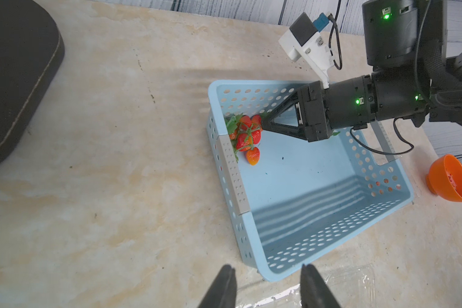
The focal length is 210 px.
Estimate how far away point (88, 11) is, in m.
0.283
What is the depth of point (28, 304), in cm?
17.2
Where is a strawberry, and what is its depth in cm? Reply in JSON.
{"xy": [252, 155], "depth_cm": 29.5}
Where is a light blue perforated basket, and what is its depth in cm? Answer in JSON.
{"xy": [316, 192], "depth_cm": 34.5}
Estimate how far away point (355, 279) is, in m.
0.326
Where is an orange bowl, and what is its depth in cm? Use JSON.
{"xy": [447, 178], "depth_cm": 46.0}
